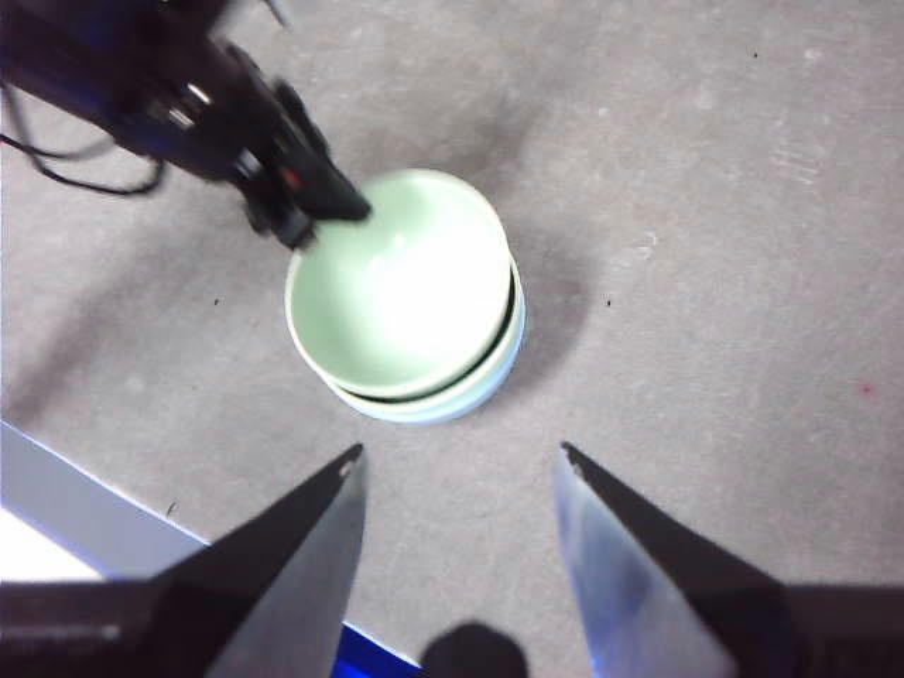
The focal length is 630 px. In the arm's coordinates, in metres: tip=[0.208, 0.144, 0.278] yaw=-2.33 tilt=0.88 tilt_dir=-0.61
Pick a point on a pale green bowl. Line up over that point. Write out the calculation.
Pale green bowl: pixel (397, 297)
Spot straight below the gripper: (537, 602)
Offset right in the image ~ -0.072 m
Offset up in the image ~ 0.163 m
Image right, in the arm's axes = (cos(yaw), sin(yaw)) = (cos(-2.33), sin(-2.33)) = (-0.688, -0.725)
Image up, in the arm's axes = (-sin(yaw), cos(yaw)) = (0.725, -0.688)
Move = offset right * image right + offset up * image up = -0.072 * (-0.688, -0.725) + 0.163 * (0.725, -0.688) = (0.168, -0.060) m
Target = tip + move = (0.208, 0.144) + (0.168, -0.060) = (0.376, 0.084) m
Distance to move = sqrt(0.168**2 + (-0.060)**2) = 0.178 m
Lined up already (within 0.02 m)? 0.178 >= 0.02, so no
